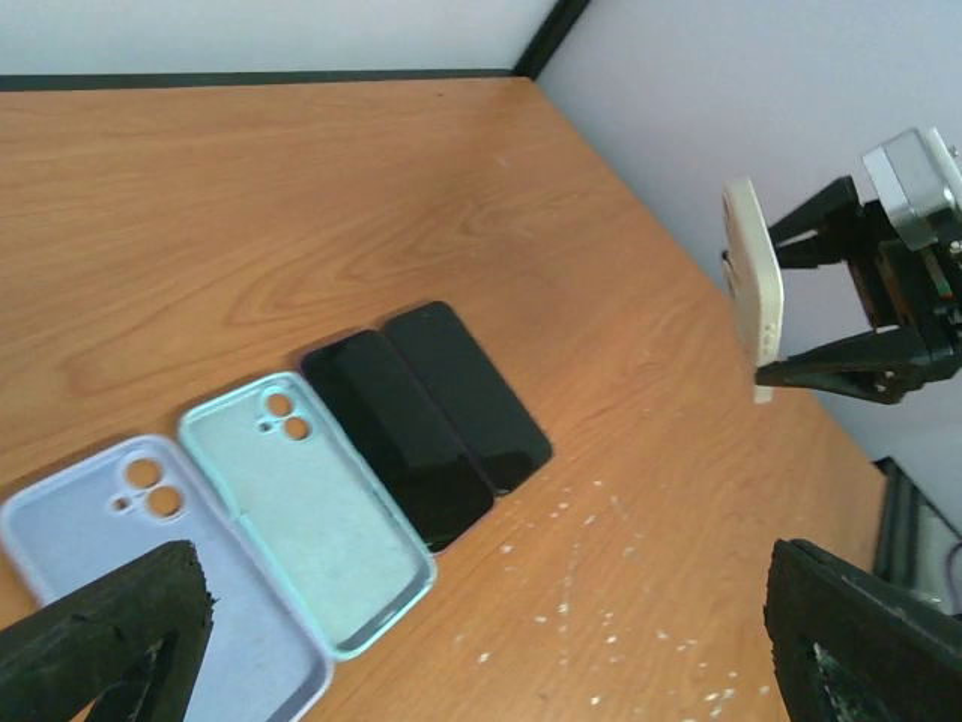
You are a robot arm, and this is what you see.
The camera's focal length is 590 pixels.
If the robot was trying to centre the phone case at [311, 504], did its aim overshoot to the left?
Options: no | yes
no
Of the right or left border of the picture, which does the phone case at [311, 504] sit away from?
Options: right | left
right
